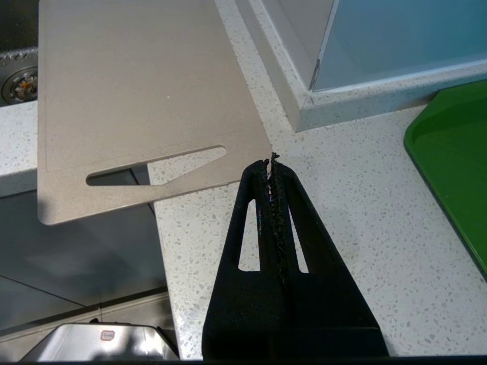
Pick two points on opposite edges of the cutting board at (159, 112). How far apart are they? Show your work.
Real span ≈ 26.2 cm
Edge pixels: (38, 112), (257, 112)
Span in pixels = 257 - 38 = 219 px
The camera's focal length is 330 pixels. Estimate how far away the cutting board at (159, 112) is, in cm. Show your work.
Depth = focal length × real span / span in pixels = 330 × 26.2 / 219 = 39.5 cm
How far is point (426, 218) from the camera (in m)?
0.33
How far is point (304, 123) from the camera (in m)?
0.37
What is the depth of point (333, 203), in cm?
33.9
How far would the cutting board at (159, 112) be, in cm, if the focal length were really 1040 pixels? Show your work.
Depth = focal length × real span / span in pixels = 1040 × 26.2 / 219 = 124.4 cm
